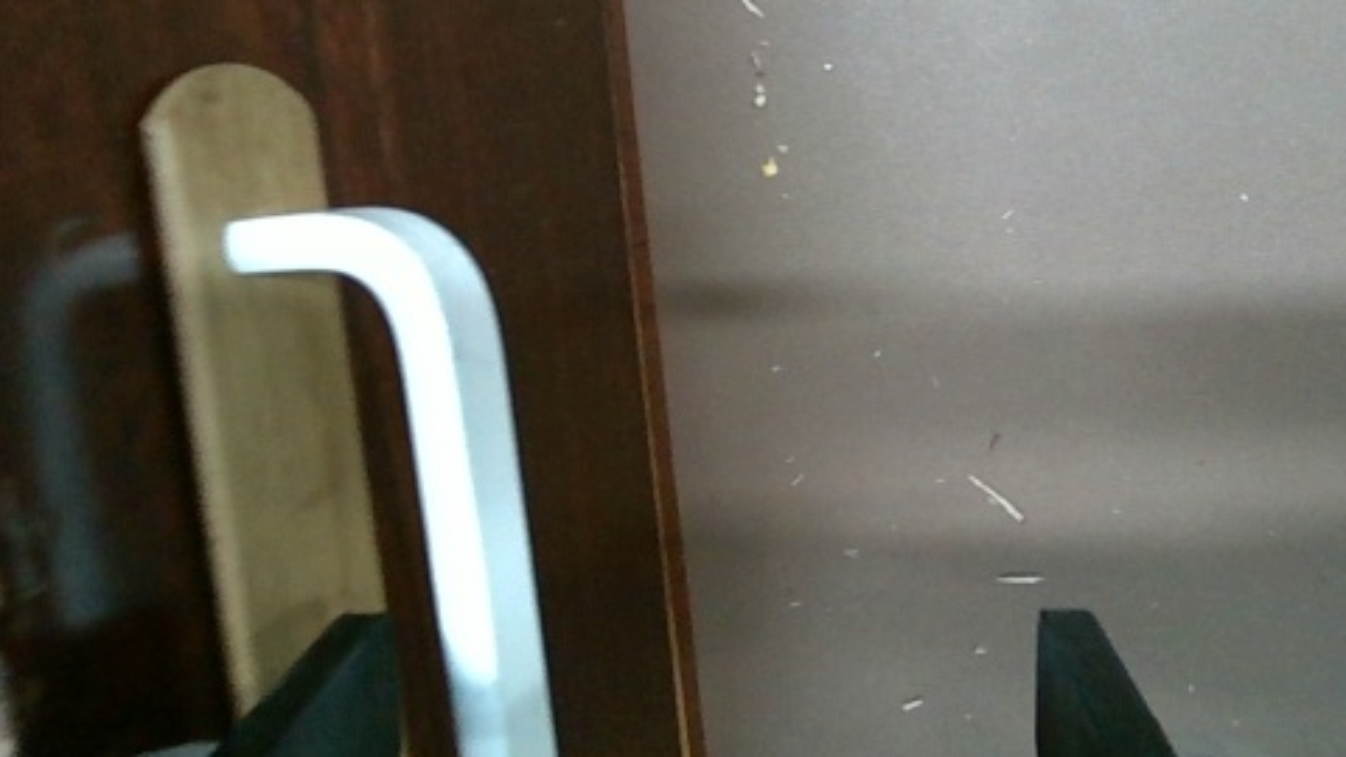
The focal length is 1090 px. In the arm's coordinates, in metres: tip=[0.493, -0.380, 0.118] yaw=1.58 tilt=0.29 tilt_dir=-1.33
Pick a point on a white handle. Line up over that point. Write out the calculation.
White handle: at (430, 292)
Going straight down, the gripper lands at: (881, 402)
Error right in the picture ≈ -0.026 m
Error up in the picture ≈ 0.059 m
Picture right, in the arm's axes = (cos(yaw), sin(yaw)) = (cos(1.58), sin(1.58)) = (-0.009, 1.000)
Picture up, in the arm's axes = (-sin(yaw), cos(yaw)) = (-1.000, -0.009)
Move = error right × picture right + error up × picture up = -0.026 × (-0.009, 1.000) + 0.059 × (-1.000, -0.009) = (-0.059, -0.027) m
New position = tip + move = (0.493, -0.380) + (-0.059, -0.027) = (0.434, -0.407) m
Distance to move = √((-0.059)² + (-0.027)²) = 0.065 m
Lined up to begin with (within 0.02 m)? 0.065 ≥ 0.02, so no
